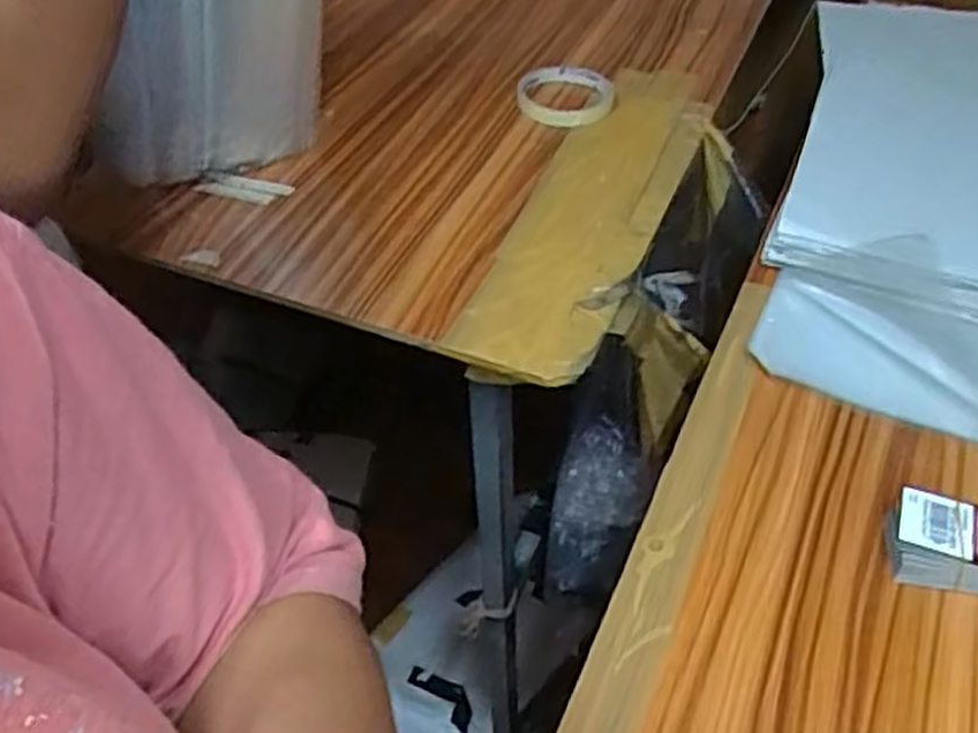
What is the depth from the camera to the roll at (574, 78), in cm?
75.1
